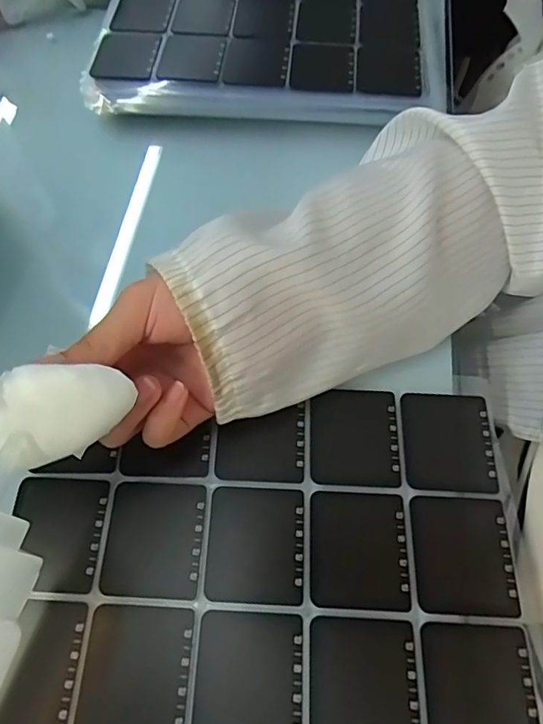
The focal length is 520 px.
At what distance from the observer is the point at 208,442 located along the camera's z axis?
0.297m

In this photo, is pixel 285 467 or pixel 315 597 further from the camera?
pixel 285 467

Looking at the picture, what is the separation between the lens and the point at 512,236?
0.966 ft

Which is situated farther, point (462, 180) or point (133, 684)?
point (462, 180)

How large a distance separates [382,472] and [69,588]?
17.2cm

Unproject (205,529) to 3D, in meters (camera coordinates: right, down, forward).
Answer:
(-0.035, 0.087, 0.277)

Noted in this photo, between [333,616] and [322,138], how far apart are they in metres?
0.334

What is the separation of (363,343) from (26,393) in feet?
0.539

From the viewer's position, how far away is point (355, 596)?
0.871 ft

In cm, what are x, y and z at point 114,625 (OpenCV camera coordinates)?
(-7.6, 12.8, 25.9)

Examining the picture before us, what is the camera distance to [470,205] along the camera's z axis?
0.947 feet

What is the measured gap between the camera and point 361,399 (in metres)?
0.309

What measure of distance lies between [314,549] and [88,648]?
0.119m

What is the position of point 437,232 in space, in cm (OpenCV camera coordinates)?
(9.2, -7.2, 28.3)

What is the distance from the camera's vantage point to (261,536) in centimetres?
27.7

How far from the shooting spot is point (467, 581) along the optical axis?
0.268 m

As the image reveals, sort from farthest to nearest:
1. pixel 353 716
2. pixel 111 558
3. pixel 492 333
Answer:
pixel 492 333
pixel 111 558
pixel 353 716

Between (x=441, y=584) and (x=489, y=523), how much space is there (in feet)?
0.135

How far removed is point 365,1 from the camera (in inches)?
17.72

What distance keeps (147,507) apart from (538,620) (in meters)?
0.219

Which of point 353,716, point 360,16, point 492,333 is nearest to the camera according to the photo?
point 353,716

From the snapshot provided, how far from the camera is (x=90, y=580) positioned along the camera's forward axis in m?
0.266

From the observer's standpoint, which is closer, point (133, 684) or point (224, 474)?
point (133, 684)
